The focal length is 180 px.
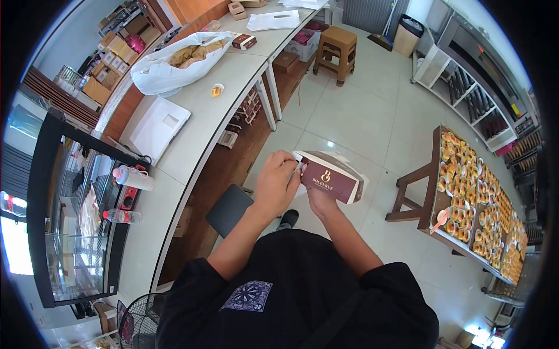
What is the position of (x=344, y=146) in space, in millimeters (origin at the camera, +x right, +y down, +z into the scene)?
(634, -385, 1540)

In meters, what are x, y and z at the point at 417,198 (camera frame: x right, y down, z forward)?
(1.246, 0.096, 1.204)

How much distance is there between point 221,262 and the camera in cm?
32.5

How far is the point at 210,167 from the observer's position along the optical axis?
162.5 cm

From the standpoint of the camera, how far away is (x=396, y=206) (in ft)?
4.122

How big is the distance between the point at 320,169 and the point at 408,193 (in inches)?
54.12

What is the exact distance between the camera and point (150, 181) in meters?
0.709

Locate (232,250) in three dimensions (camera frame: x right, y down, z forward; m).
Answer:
(-0.082, 0.122, 0.324)

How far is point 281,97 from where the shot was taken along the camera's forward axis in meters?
1.657

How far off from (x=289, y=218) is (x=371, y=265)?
1087mm

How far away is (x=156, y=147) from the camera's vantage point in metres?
0.766

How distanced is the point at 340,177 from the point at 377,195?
1.357 metres

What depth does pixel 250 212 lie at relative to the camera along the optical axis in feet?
1.090

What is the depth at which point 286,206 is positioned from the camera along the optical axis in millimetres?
319

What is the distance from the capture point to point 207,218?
1141 mm

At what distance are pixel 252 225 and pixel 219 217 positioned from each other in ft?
2.697
